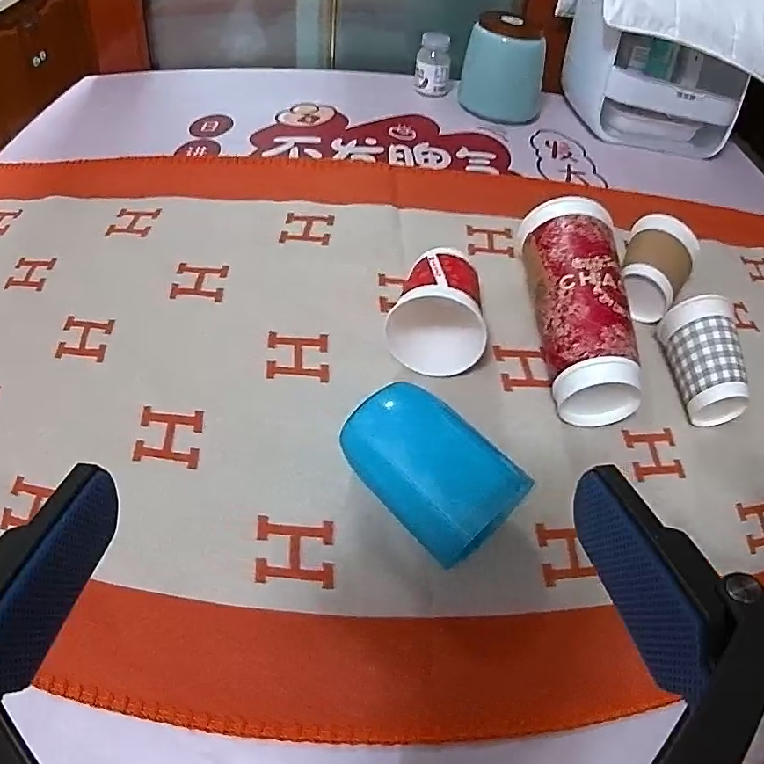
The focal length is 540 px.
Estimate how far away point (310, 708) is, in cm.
22.2
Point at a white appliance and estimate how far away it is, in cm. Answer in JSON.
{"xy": [659, 71], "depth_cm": 55.5}
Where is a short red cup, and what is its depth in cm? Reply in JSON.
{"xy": [438, 314], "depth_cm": 34.1}
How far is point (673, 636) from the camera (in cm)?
6.1
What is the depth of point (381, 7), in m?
0.705
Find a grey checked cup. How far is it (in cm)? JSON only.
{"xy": [704, 357], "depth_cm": 32.3}
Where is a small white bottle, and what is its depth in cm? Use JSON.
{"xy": [435, 64], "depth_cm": 65.0}
